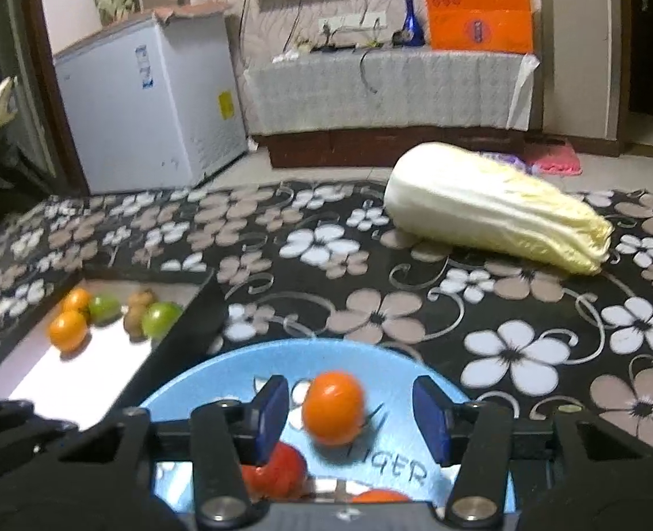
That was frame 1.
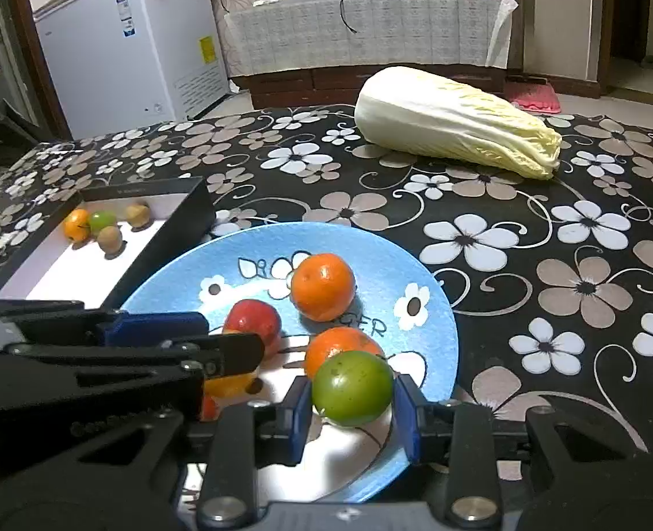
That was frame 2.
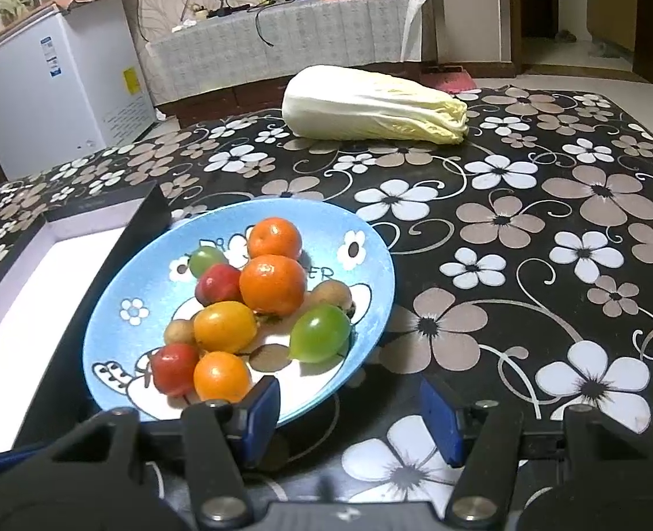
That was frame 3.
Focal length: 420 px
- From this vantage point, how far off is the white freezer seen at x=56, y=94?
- 1.61 m.
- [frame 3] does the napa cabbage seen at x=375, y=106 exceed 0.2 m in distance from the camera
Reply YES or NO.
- YES.
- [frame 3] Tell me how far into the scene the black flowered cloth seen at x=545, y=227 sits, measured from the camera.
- 0.31 m.
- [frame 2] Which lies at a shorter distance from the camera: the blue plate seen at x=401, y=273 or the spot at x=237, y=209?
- The blue plate seen at x=401, y=273.
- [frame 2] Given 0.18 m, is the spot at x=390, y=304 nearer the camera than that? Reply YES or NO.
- NO.
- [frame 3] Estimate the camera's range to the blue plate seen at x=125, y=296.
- 0.29 m.
